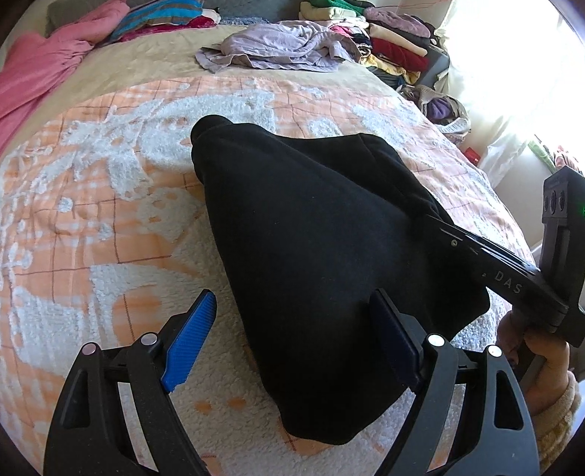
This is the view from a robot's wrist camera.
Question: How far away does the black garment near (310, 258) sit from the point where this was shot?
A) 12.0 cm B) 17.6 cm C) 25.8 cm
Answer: A

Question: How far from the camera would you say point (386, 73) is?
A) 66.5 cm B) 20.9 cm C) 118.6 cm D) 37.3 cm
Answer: C

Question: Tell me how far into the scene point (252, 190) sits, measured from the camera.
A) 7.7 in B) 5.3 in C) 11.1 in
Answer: B

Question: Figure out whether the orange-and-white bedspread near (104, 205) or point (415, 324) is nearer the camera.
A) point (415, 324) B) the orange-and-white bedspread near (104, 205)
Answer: A

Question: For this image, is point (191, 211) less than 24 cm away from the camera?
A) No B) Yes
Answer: B

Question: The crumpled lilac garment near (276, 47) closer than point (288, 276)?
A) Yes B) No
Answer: B

